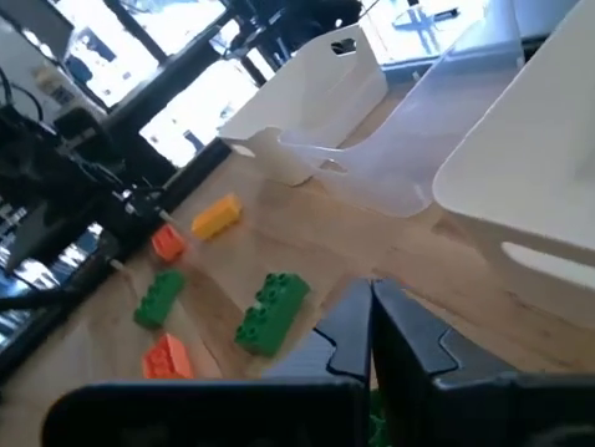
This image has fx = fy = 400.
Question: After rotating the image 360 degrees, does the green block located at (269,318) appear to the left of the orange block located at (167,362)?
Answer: no

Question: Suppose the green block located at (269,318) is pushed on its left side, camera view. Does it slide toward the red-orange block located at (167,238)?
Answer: no

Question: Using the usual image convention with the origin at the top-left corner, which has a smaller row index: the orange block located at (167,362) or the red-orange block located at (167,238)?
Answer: the red-orange block

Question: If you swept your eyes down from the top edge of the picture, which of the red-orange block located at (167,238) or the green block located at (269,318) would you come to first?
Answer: the red-orange block

